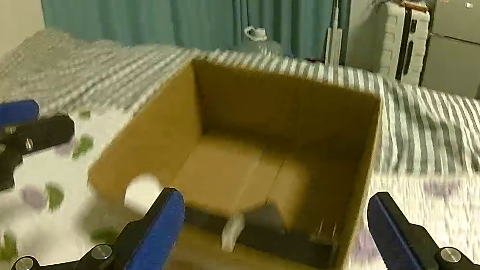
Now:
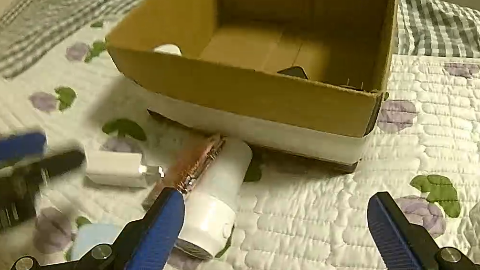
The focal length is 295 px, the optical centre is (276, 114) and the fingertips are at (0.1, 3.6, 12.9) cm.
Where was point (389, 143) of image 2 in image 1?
out of view
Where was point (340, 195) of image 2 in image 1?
out of view
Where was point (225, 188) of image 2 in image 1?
out of view
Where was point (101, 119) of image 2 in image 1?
[89, 227]
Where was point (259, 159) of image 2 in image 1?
out of view
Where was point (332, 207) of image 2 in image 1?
out of view
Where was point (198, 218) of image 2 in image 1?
out of view
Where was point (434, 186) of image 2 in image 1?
out of view
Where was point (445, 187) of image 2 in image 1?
out of view
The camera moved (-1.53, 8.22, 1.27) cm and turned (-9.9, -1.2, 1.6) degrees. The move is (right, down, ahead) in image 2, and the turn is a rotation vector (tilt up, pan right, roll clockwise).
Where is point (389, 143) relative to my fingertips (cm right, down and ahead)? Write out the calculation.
Match in image 1: out of view, so can't triangulate
Depth by eye: about 25.1 cm
Right of the camera: about 10.2 cm
Down from the camera: about 2.6 cm
From the fingertips = (right, down, depth) - fingertips = (10.2, 2.6, 25.1) - (0.1, 3.6, 12.9) = (10.1, -1.0, 12.2) cm
Would the fingertips close on that exact spot? no
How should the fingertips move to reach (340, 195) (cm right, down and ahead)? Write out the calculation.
Match in image 1: out of view, so can't triangulate
Depth by eye: about 22.0 cm
Right of the camera: about 5.0 cm
Down from the camera: about 6.3 cm
From the fingertips = (right, down, depth) - fingertips = (5.0, 6.3, 22.0) - (0.1, 3.6, 12.9) = (4.9, 2.7, 9.1) cm
Would the fingertips close on that exact spot? no
